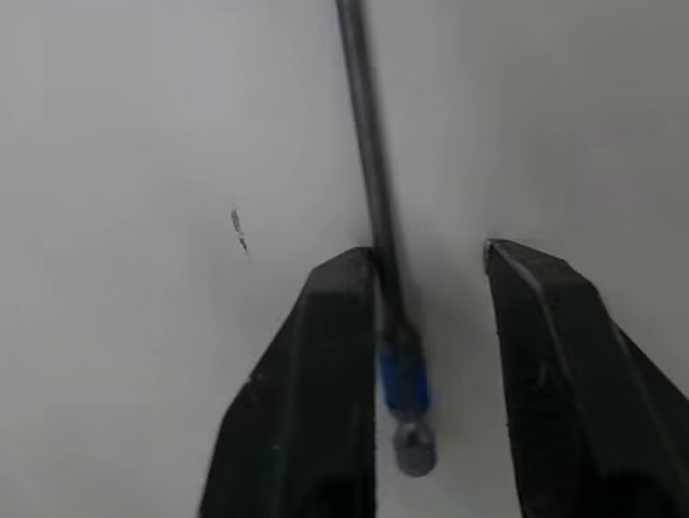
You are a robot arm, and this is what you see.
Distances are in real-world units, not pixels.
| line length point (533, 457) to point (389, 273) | 1.4 inches |
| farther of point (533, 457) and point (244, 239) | point (244, 239) |
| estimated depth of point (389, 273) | 4.0 inches |
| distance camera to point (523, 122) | 3.7 inches |
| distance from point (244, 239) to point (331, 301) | 1.2 inches |
